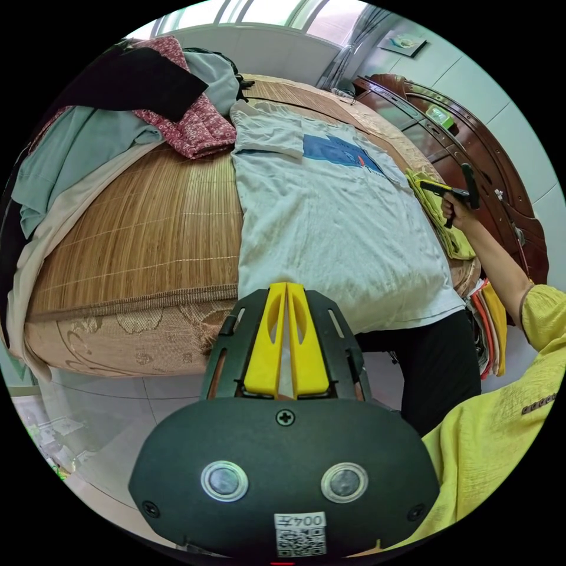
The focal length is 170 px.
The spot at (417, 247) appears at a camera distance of 0.354 metres.
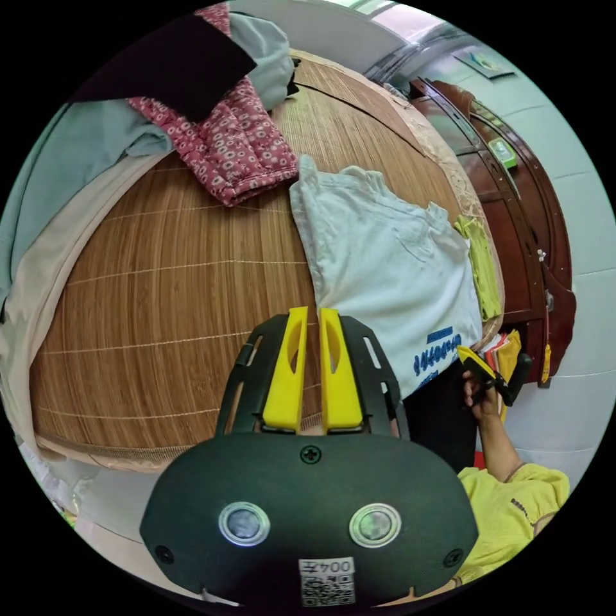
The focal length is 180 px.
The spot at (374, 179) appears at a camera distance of 0.308 metres.
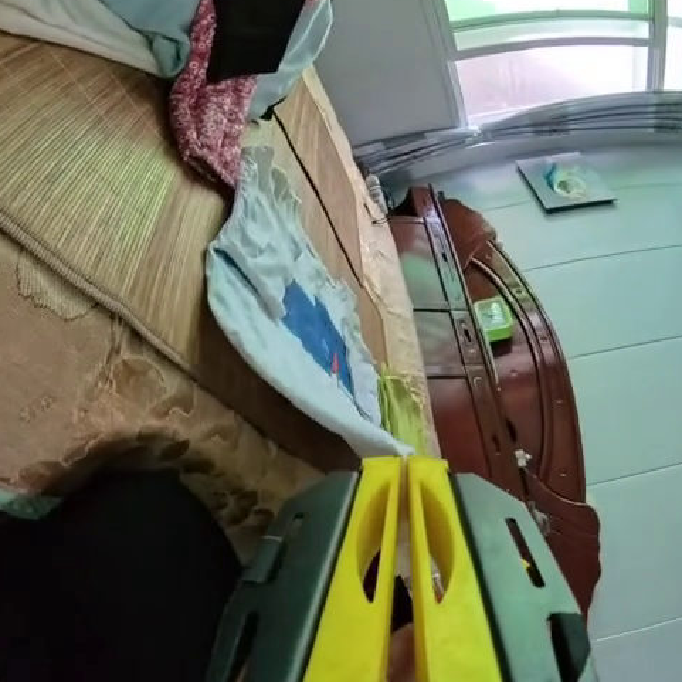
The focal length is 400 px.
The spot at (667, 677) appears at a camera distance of 0.807 metres.
